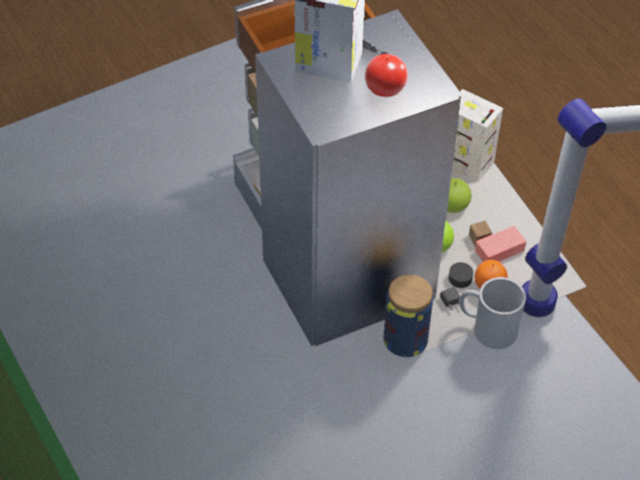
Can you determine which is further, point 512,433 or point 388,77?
point 512,433

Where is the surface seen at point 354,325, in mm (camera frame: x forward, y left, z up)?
(2529, -64, -158)

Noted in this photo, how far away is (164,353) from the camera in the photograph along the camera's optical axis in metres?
2.51

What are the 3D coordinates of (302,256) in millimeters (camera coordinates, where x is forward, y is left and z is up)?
(2370, 30, -29)

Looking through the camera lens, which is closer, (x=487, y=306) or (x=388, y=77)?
(x=388, y=77)

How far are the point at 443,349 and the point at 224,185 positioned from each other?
1.901ft

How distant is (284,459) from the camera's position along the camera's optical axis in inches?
93.51

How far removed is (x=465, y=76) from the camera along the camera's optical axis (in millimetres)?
4116

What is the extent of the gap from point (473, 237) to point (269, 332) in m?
0.45

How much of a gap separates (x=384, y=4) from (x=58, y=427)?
228.5 cm

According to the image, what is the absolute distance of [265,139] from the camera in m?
2.34

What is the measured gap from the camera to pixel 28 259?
264.5 centimetres

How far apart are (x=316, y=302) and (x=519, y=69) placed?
1.93 meters

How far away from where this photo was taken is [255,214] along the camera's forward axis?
2681 millimetres

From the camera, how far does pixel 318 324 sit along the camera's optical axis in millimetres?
2472

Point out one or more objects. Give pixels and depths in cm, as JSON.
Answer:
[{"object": "block", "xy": [501, 245], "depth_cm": 263.6}, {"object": "mug", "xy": [492, 322], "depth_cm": 246.4}]

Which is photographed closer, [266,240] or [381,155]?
[381,155]

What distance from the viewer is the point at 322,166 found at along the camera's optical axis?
2140mm
